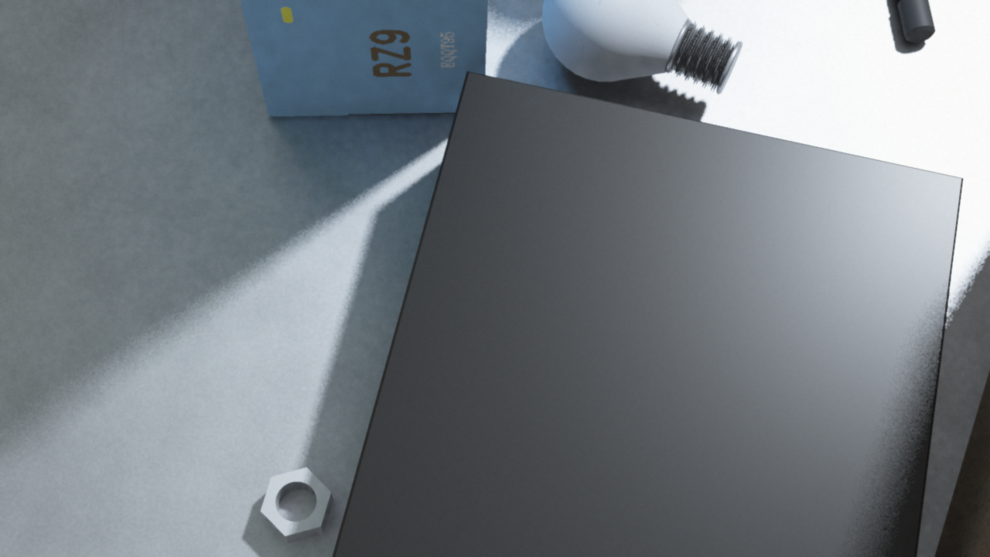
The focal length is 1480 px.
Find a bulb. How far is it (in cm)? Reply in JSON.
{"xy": [636, 41], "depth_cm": 41.0}
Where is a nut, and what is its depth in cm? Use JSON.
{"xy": [285, 487], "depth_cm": 38.3}
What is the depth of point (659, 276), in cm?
36.8
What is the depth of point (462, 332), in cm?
36.1
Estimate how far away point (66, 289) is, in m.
0.409
